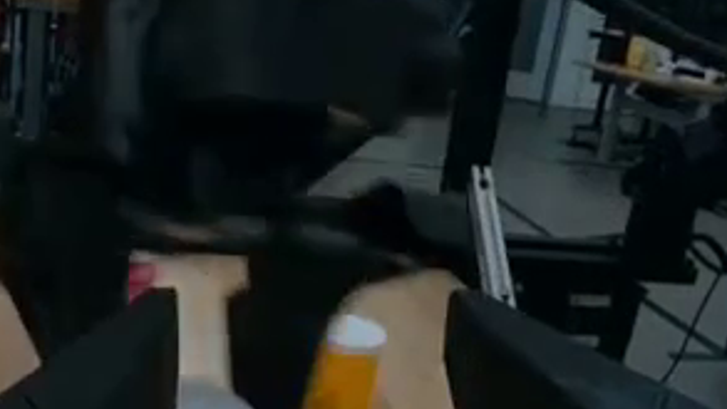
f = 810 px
**Answer this for the image: the surface at <251, 400> closer to the camera than the surface at <370, 73>? True or false?**
false

**Which one is more in the foreground, the surface at <490, 55> or the surface at <418, 382>?**
the surface at <418, 382>

**Which sits further from the lens, the surface at <251, 316> or the surface at <430, 11>?**
the surface at <251, 316>

**How far apart are the surface at <490, 55> and the surface at <264, 407> in real space, point to point?**
23.9 inches

